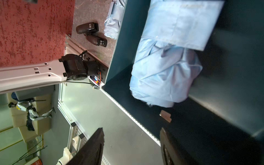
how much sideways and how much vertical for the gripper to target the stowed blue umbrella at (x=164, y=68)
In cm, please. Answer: 3.2 right and 5.7 up
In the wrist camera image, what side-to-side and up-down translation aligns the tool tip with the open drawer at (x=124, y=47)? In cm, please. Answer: 0.9 left and 6.9 up
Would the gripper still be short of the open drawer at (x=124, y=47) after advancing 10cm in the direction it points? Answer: no
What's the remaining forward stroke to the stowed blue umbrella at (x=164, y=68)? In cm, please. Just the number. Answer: 2.4
